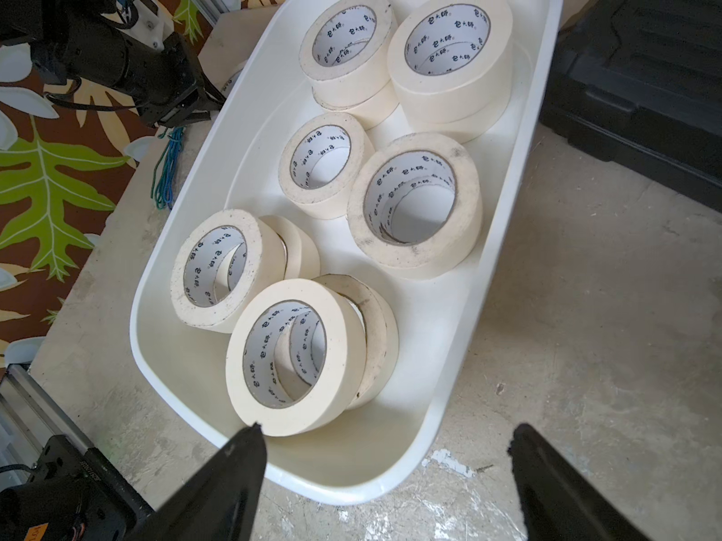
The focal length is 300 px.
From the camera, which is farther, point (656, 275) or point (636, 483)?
point (656, 275)

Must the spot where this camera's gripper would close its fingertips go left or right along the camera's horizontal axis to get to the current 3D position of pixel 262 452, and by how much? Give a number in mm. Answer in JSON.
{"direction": "left", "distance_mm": 39}

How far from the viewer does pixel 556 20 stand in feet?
0.72

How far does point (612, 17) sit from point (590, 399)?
272 mm

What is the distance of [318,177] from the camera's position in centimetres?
39.5

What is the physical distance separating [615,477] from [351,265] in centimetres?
27.2

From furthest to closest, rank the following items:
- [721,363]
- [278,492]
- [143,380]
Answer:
1. [143,380]
2. [278,492]
3. [721,363]

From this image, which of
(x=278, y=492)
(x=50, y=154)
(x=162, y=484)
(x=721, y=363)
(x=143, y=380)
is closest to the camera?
(x=721, y=363)

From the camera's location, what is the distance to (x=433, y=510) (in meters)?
0.24

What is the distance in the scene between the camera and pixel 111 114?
1.922 feet

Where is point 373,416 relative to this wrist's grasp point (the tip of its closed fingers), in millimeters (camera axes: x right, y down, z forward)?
(5, 72, 179)

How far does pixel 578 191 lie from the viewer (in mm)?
264

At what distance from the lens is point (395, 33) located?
324 mm

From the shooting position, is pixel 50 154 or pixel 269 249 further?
pixel 50 154

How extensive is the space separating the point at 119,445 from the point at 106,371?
10.5cm

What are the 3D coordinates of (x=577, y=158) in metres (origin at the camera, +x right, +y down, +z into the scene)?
(0.206, -0.099, 0.273)

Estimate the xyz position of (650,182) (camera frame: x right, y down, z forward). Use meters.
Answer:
(0.248, -0.070, 0.242)

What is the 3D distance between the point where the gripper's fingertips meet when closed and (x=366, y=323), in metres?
0.17

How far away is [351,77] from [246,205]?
7.54 inches

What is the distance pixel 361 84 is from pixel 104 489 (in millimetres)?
529

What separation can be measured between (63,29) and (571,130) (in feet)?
1.52

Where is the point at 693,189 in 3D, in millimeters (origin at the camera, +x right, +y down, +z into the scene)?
(249, -57, 210)

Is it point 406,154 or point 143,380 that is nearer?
point 406,154

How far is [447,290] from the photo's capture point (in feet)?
0.93

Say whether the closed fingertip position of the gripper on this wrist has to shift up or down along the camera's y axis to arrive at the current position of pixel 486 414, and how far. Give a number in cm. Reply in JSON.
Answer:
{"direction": "down", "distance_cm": 6.0}

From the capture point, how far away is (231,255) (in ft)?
1.19

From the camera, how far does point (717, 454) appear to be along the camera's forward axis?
183mm
